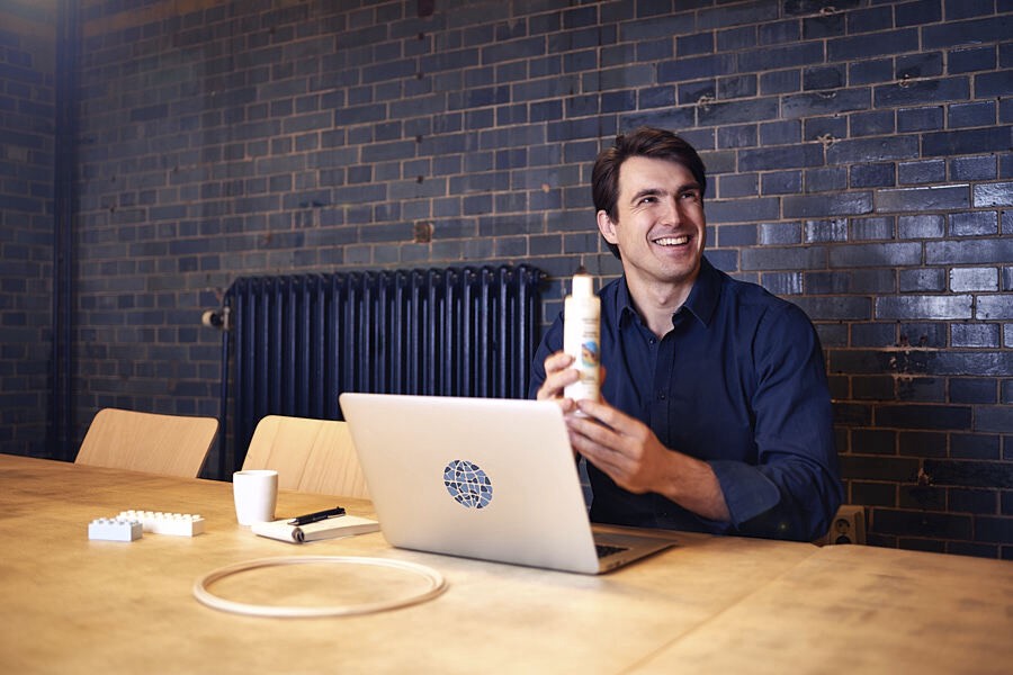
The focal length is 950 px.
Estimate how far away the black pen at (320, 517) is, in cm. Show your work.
Edges: (289, 524), (345, 510)
Actual span parallel to the image plane ≈ 9.8 cm
Span in pixels = √((345 - 289)² + (524 - 510)²) = 58 px
Depth = focal length · actual span / span in pixels = 950 · 9.8 / 58 = 160.5 cm
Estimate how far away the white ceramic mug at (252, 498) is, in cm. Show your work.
Edges: (250, 470), (250, 527)
Actual span parallel to the image plane ≈ 9.8 cm
Span in pixels = 527 - 470 = 57 px
Depth = focal length · actual span / span in pixels = 950 · 9.8 / 57 = 163.3 cm
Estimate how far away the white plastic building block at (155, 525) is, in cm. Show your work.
Edges: (117, 516), (204, 523)
Actual span parallel to the image plane ≈ 14.1 cm
Span in pixels = √((204 - 117)² + (523 - 516)²) = 87 px
Depth = focal length · actual span / span in pixels = 950 · 14.1 / 87 = 154.0 cm
